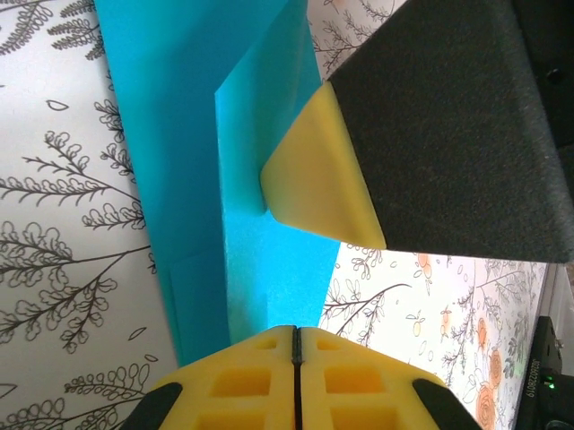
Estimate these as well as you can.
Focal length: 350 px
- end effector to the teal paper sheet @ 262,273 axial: 2.2 centimeters.
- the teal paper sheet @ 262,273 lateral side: Left.
